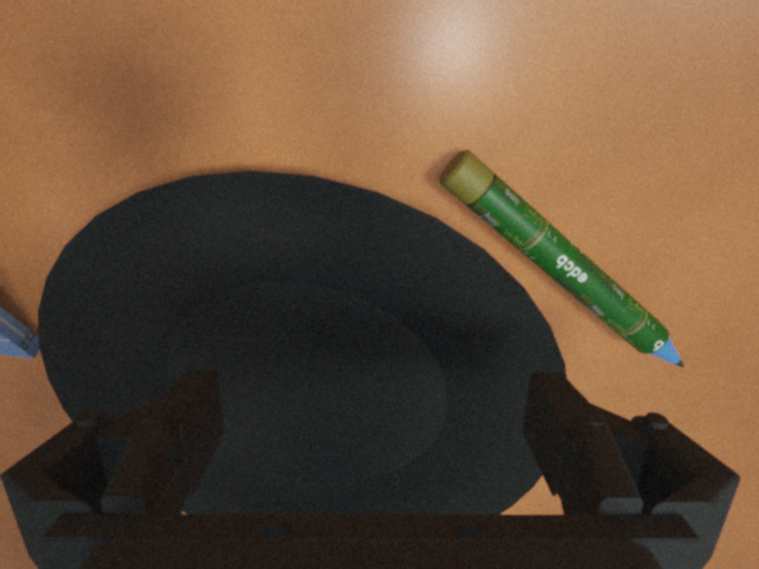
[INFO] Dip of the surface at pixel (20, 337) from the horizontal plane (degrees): 90
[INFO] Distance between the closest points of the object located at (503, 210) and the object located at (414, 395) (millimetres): 8
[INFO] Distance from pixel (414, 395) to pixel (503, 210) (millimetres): 97
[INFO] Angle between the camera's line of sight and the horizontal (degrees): 56
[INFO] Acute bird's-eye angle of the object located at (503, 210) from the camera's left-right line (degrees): 39
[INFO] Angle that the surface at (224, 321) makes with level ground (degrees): 0
